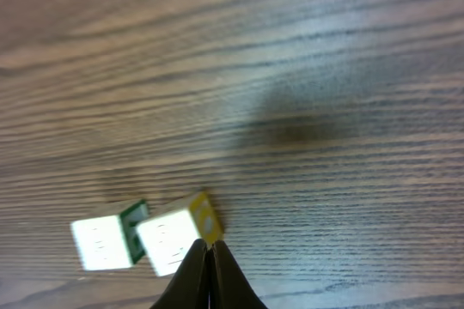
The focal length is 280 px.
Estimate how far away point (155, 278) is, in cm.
17.9
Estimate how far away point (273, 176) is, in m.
0.15
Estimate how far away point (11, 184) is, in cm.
20.0
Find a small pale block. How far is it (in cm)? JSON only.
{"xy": [186, 223], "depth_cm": 13.3}
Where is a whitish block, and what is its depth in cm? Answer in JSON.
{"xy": [110, 248], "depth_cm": 14.7}
